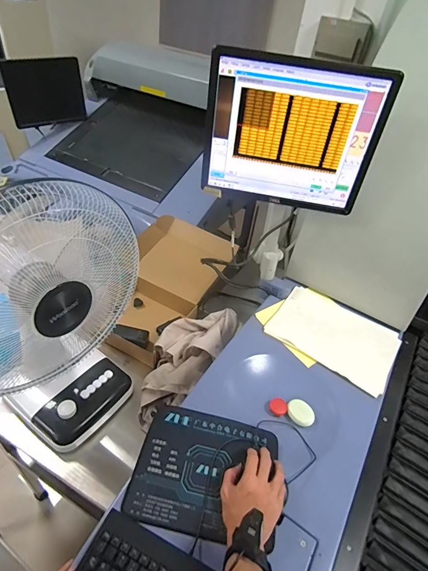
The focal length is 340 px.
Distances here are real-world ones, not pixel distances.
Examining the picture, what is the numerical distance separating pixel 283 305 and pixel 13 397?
0.754m

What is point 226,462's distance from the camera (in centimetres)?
63.7

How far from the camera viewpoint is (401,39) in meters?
0.810

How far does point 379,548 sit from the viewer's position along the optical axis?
0.575m

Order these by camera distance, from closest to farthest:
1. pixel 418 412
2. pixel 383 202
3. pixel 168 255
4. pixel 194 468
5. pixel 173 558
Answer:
pixel 173 558, pixel 194 468, pixel 418 412, pixel 383 202, pixel 168 255

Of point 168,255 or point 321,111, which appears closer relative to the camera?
point 321,111

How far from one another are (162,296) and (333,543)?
88.8 centimetres

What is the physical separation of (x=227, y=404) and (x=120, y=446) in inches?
15.70

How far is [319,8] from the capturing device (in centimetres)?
136.8

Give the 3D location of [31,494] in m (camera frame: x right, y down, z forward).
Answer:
(-0.716, 0.820, 1.344)

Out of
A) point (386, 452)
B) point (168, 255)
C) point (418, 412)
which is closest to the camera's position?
point (386, 452)

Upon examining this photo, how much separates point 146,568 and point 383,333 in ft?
2.486

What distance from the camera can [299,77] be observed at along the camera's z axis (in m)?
0.667

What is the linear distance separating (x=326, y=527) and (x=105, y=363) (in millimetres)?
700

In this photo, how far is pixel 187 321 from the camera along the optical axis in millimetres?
1107

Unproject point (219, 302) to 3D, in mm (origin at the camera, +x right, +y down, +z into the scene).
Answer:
(28, 79, 1638)

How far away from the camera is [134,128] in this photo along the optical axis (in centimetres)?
166.6

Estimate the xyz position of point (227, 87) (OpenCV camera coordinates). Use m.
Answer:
(0.029, -0.414, 0.704)

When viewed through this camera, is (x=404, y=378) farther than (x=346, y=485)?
Yes

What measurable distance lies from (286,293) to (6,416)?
2.833 feet

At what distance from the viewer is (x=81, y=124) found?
1867 millimetres

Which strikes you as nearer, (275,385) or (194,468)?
(194,468)

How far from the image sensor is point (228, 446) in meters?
0.660
